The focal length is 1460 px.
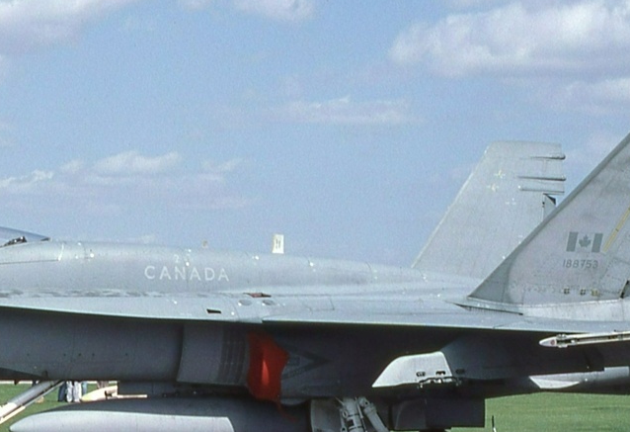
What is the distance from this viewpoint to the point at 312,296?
733 inches

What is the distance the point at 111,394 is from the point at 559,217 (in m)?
7.02

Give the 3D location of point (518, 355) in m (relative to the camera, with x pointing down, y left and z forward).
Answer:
(1.73, -2.51, 18.22)

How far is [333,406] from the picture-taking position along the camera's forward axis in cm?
1860

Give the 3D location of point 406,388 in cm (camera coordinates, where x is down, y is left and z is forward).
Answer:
(210, -111, 1779)

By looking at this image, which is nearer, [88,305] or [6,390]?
[88,305]

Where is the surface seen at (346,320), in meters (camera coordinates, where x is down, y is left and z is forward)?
(1.25, -0.37, 17.42)

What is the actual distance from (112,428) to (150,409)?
649 millimetres

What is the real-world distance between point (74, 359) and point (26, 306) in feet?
3.54

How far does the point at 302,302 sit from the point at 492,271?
13.5ft

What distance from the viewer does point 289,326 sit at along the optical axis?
17.6 metres

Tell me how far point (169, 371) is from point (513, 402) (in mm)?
23024

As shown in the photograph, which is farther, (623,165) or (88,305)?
(623,165)

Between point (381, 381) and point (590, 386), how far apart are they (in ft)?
12.0

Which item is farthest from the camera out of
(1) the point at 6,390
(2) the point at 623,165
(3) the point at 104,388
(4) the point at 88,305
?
(1) the point at 6,390

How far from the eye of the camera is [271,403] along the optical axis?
60.4 ft

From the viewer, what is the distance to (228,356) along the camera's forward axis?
17.9 m

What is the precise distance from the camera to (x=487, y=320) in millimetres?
17878

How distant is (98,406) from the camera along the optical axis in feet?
55.2

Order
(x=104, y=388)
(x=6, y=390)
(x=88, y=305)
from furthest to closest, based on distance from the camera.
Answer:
1. (x=6, y=390)
2. (x=104, y=388)
3. (x=88, y=305)

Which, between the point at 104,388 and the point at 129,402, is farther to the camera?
the point at 104,388

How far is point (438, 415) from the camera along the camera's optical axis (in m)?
18.6

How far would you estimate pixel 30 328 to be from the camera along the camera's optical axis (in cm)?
1669
